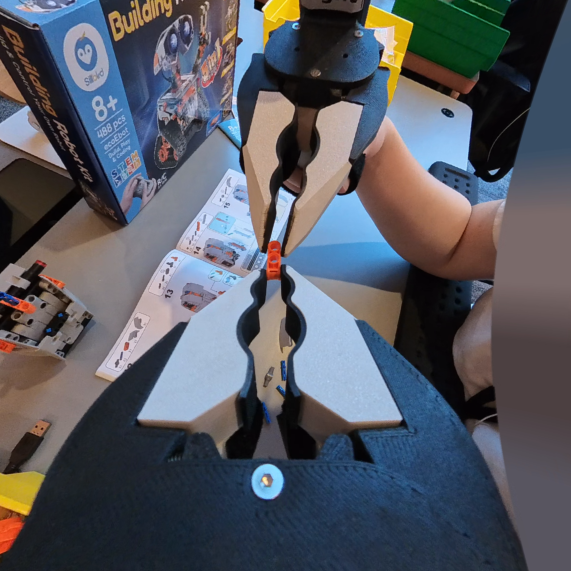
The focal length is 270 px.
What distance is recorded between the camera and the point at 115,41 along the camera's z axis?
241 mm

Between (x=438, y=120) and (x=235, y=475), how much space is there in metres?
0.845

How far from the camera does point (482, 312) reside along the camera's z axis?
1.147 ft

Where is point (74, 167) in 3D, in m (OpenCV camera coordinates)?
(-0.239, -0.132, 0.300)

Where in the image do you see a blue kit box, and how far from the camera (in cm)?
(111, 95), 26.0 cm

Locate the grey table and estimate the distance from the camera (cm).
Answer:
(111, 268), 34.7 cm

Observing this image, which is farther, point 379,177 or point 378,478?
point 379,177

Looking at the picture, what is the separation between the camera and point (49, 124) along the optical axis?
25.5cm

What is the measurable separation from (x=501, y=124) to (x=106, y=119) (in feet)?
4.527

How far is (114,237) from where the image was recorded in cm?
36.7

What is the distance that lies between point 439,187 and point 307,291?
28.8cm

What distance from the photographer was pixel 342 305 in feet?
1.311

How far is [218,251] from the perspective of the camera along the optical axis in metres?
0.383

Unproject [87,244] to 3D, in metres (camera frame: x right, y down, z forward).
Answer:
(-0.268, -0.054, 0.354)

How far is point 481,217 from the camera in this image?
331 mm

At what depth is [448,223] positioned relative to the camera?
330 millimetres

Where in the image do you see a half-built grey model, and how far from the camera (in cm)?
(24,317), 21.2 cm

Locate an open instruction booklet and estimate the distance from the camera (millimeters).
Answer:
(204, 251), 379 millimeters

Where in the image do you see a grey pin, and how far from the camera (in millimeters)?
(269, 376), 326 millimeters

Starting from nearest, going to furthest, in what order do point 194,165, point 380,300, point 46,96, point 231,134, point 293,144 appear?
point 293,144, point 46,96, point 380,300, point 194,165, point 231,134

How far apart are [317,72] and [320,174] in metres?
0.069

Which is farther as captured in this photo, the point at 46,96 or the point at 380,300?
the point at 380,300
